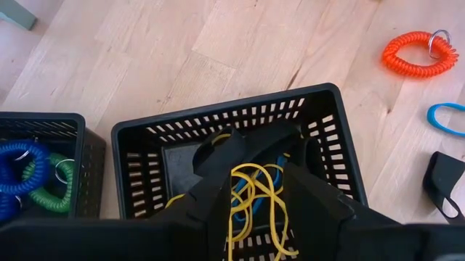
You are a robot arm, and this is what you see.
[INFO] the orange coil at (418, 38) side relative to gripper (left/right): Right.
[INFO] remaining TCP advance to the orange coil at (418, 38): 13 centimetres.
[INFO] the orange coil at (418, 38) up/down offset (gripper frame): 6 centimetres up.
